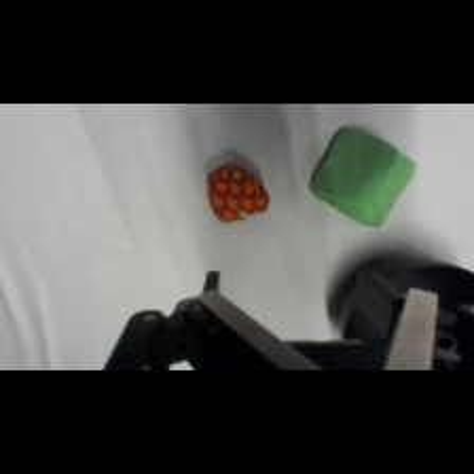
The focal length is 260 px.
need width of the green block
The green block: about 94 millimetres.
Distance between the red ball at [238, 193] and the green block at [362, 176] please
That's roughly 130 millimetres.
